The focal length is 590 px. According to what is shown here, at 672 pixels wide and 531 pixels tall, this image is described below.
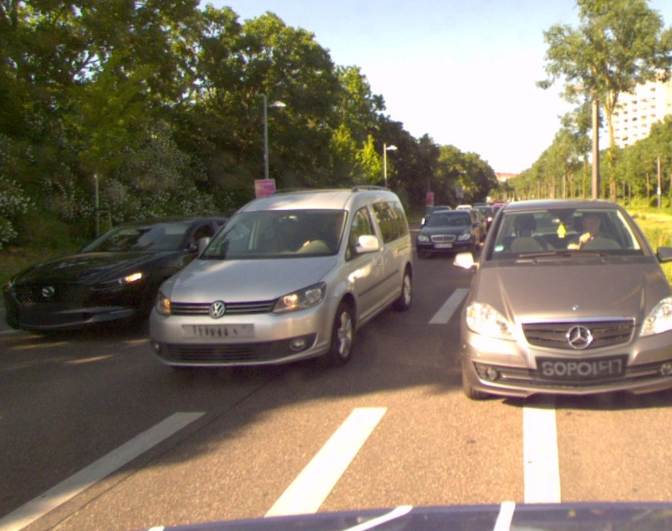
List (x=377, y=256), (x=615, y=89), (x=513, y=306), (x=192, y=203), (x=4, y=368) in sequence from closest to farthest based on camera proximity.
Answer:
(x=513, y=306) → (x=377, y=256) → (x=4, y=368) → (x=615, y=89) → (x=192, y=203)

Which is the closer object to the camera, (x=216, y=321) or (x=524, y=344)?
(x=524, y=344)

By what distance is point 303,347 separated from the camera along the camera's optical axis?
5.57 metres

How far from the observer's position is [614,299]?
160 inches

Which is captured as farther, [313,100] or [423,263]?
[313,100]

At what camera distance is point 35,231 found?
19.8 metres

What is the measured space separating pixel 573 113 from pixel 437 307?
24.6 metres

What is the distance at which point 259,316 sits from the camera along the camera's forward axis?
554 centimetres

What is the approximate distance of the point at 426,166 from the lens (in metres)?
61.1

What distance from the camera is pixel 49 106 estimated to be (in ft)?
76.1

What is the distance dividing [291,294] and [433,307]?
4486mm

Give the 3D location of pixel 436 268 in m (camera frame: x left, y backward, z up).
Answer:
(-2.78, -15.55, -0.10)

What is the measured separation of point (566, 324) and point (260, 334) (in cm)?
270

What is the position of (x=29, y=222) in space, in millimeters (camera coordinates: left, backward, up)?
(8127, -19962, 1353)

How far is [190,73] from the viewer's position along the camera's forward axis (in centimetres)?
2965

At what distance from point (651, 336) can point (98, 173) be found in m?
20.2

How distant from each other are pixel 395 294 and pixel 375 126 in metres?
53.0

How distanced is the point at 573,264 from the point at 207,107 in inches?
1290

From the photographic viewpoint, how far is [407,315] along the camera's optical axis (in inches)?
344

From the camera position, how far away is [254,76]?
98.1 ft

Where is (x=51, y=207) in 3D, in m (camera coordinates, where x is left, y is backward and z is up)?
(8.70, -22.84, 2.03)

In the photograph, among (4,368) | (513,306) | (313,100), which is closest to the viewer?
(513,306)

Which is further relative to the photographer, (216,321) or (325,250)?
(325,250)
